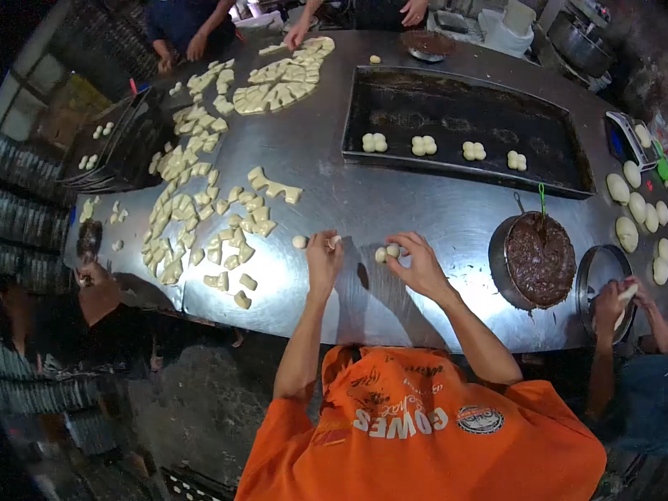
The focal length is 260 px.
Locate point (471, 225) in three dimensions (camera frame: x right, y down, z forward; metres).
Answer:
(0.348, -0.066, 0.583)

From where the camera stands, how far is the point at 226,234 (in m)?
0.653

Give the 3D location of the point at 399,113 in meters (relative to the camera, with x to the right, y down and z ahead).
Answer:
(0.186, -0.410, 0.670)

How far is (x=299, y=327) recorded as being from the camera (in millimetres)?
462

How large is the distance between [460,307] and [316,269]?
0.916 ft

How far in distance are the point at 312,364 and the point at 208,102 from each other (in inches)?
38.66

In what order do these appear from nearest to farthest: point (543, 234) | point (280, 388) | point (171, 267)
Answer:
point (280, 388) < point (543, 234) < point (171, 267)

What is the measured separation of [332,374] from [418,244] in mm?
312

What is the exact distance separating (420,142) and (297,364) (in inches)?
23.98

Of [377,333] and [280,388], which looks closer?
[280,388]

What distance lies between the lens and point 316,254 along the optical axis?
0.520 metres

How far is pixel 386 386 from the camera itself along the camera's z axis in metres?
0.335

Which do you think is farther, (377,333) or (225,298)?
(225,298)

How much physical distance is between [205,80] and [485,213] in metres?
1.209

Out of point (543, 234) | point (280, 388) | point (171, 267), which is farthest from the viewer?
point (171, 267)

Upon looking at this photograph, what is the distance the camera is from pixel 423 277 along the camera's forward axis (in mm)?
411

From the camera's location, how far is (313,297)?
0.483 meters

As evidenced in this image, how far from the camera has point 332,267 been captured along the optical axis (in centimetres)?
51.1

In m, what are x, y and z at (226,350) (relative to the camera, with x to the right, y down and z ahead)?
(-0.670, 0.602, 1.392)

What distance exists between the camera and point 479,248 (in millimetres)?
561

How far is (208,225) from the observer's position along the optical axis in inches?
26.71

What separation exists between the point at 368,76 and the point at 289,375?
0.848 metres
